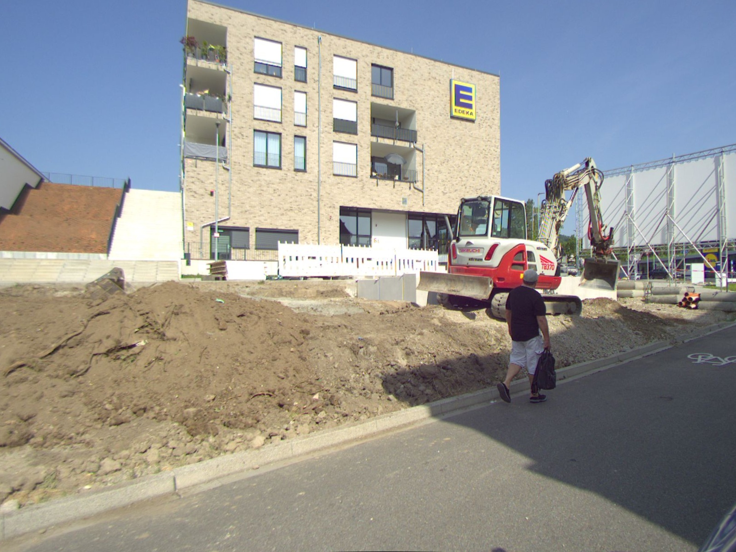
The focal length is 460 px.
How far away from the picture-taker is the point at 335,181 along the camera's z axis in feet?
108

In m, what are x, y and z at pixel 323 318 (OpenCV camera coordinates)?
(-0.72, 0.66, 7.51)

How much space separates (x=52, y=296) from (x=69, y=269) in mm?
16229

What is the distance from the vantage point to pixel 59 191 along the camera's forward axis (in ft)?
120

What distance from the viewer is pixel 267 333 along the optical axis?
6207 mm

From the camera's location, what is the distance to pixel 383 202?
34.6 meters

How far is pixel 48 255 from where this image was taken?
26182mm

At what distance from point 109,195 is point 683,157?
36844 mm

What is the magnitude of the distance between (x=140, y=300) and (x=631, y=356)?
854cm

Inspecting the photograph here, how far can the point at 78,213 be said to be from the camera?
1276 inches

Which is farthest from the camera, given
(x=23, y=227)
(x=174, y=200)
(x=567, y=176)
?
(x=174, y=200)

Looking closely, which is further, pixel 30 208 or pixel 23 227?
pixel 30 208

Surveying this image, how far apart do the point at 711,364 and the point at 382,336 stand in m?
5.78

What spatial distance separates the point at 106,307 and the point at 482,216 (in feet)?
24.8

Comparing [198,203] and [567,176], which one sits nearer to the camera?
[567,176]

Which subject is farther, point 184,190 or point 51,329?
point 184,190

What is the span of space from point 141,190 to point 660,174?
37419 mm

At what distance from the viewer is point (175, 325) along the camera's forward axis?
18.5 feet

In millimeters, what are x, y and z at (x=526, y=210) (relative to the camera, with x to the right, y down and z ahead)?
(3624, -1440, 10282)

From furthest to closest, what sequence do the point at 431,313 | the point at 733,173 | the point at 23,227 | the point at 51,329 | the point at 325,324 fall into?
the point at 23,227 > the point at 733,173 > the point at 431,313 > the point at 325,324 > the point at 51,329

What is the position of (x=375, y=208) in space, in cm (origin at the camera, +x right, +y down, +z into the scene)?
(58, -521, 3651)

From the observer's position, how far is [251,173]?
3075 cm

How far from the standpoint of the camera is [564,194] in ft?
36.0
